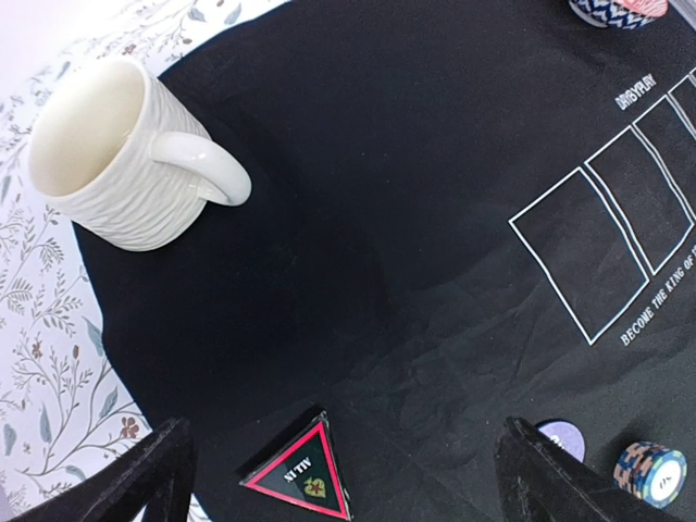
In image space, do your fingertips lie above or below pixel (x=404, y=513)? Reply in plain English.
The fingertips appear above pixel (x=404, y=513) in the shot.
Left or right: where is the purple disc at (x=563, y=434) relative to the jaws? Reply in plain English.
Compared with the jaws, the purple disc at (x=563, y=434) is off to the right.
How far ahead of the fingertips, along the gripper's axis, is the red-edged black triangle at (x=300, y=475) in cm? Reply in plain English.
In the pointing direction, the distance still to close between the jaws and the red-edged black triangle at (x=300, y=475) is 4.8 centimeters.
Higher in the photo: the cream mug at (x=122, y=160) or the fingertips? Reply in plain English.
The cream mug at (x=122, y=160) is higher in the photo.
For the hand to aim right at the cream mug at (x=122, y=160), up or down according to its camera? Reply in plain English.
To point right at the cream mug at (x=122, y=160), the image-frame shift for the gripper is up.
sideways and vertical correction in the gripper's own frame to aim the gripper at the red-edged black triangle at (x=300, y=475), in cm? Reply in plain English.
The in-plane displacement from the gripper axis to the red-edged black triangle at (x=300, y=475) amounts to 2.5 centimeters to the left and 10.0 centimeters down.
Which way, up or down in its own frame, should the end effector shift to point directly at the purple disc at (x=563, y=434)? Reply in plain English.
In the gripper's frame, pointing straight at the purple disc at (x=563, y=434) requires the gripper to move down.
